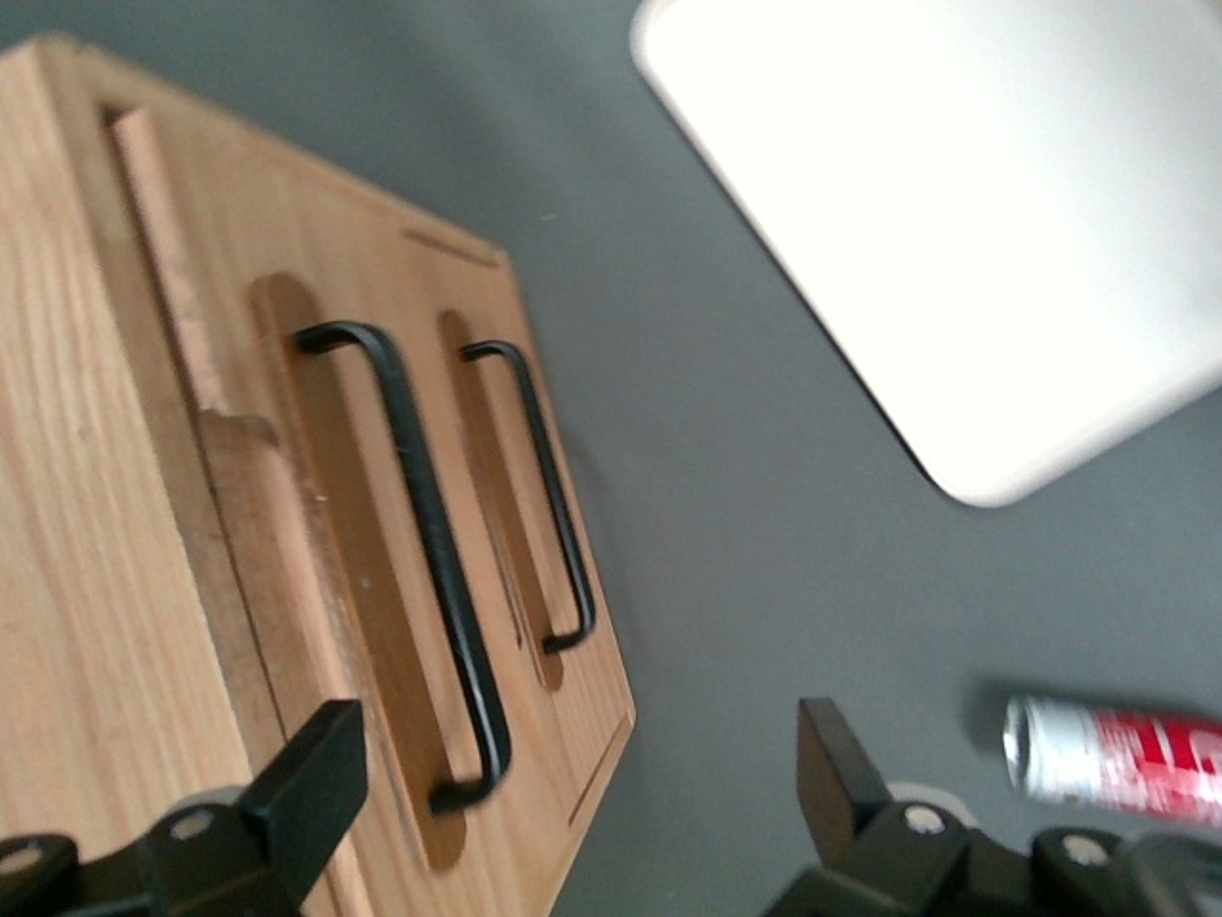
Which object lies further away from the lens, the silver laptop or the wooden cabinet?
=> The silver laptop
